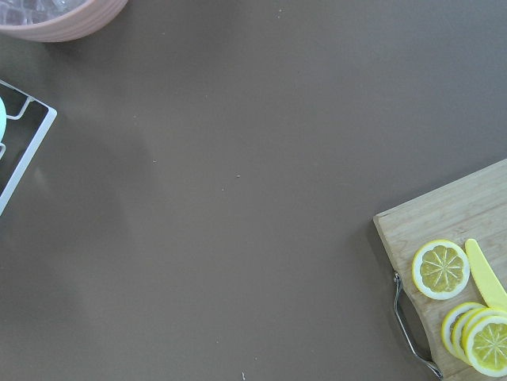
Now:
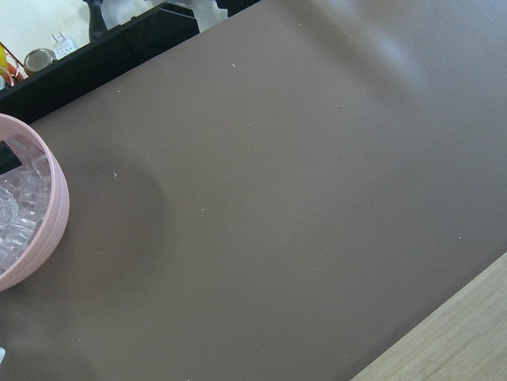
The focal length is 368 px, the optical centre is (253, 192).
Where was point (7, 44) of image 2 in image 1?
out of view
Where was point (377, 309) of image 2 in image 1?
[438, 150]
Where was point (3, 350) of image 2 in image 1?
[55, 111]
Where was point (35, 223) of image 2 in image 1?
out of view
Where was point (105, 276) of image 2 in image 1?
[167, 59]
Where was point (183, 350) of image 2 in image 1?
[239, 148]
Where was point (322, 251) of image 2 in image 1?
[398, 82]
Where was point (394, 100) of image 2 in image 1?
out of view
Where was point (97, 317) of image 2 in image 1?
[155, 99]
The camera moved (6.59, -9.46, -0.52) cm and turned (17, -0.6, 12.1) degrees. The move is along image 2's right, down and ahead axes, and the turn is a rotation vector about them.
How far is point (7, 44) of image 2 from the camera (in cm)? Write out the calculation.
In image 1: out of view, so can't triangulate
Depth by eye: about 63.2 cm
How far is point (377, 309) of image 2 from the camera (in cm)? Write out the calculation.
In image 1: (438, 150)
Lens distortion: small
Without the rotation = (438, 150) rotated by (-17, 0.6, -12.1) degrees = (440, 221)
Disparity in y = 221 - 309 = -88 px
Pixels from centre = 221 - 192 = 29 px
Depth = (focal length * move down - pixels from centre * move ahead) / disparity = (368 * (-9.46) - 29 * (-0.52)) / (-88) = (-3481.28 - (-15.08)) / (-88) = -3466.2 / (-88) = 39.4 cm
